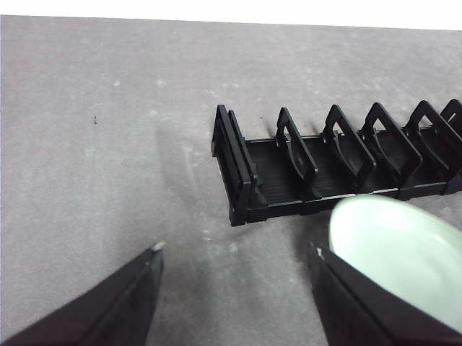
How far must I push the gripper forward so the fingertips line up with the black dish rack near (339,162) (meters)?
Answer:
0.31 meters
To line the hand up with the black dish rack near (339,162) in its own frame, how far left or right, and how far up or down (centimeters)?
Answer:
13 centimeters to the right; 7 centimeters down
